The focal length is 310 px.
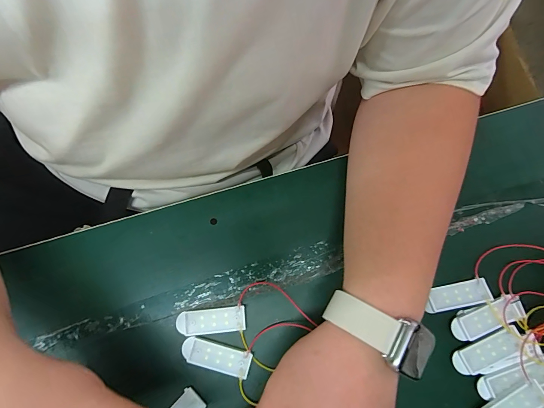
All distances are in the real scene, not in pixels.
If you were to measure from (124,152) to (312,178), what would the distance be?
0.165 m

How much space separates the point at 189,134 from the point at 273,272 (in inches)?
5.37

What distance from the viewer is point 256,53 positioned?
0.582ft

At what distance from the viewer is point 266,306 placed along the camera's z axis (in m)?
0.275

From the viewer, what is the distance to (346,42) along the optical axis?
0.202 metres

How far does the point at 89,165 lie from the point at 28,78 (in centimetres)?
7.7

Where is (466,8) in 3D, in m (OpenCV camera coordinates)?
(0.117, -0.118, 0.183)

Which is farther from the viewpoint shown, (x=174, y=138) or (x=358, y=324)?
(x=174, y=138)

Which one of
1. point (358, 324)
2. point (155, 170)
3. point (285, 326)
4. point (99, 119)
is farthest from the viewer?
point (155, 170)

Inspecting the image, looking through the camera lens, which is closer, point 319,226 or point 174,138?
point 174,138

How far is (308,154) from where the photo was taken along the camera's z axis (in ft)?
1.320

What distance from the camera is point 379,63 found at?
0.240 m

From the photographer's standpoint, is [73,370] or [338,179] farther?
[338,179]

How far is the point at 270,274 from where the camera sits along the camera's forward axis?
0.279 meters

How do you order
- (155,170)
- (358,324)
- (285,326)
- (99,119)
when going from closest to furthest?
(358,324), (99,119), (285,326), (155,170)

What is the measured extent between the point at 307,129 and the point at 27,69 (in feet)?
0.879

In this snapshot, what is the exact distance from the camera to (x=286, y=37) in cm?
17.4

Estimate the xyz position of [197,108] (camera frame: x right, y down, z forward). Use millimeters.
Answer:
(-50, -64, 212)

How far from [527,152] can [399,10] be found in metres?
0.222

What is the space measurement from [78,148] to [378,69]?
0.253m

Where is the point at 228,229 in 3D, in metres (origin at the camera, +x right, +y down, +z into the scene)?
(-0.040, 0.024, 0.290)

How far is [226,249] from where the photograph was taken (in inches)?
11.26

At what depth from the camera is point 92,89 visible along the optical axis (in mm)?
213
